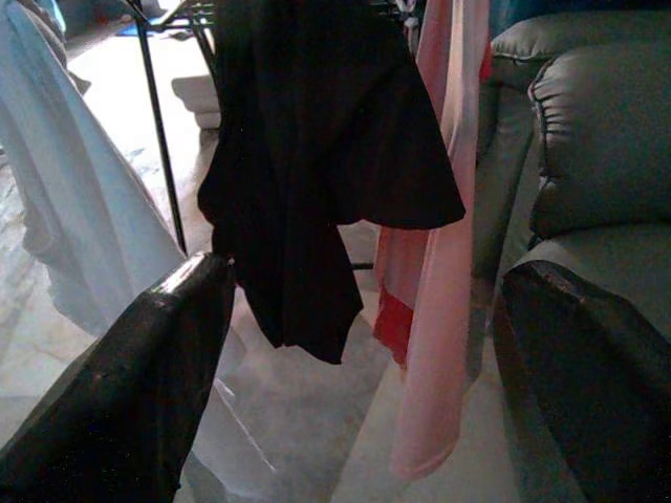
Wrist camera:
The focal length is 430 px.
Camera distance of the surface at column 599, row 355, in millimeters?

70

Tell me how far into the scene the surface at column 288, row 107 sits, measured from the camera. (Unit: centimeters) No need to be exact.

32

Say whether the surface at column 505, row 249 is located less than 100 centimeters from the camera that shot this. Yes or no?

Yes.

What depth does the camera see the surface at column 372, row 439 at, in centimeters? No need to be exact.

73

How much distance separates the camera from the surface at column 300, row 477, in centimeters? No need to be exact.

70

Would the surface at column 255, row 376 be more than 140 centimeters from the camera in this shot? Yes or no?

No.

